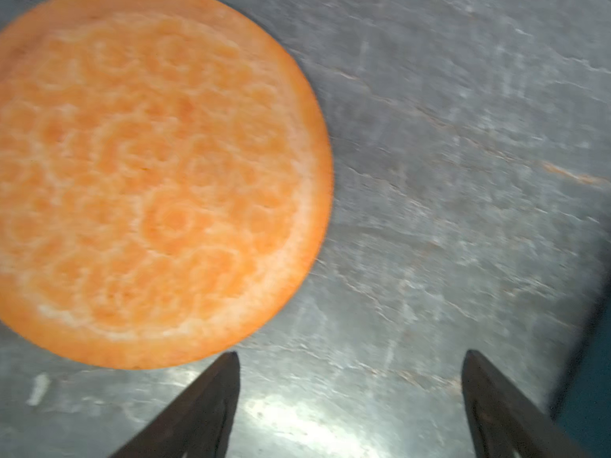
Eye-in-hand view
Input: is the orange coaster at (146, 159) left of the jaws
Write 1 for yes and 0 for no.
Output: 1
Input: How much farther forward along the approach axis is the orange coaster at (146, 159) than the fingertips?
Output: About 95 mm along the axis.
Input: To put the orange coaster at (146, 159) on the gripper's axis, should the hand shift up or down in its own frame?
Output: The gripper should go up.
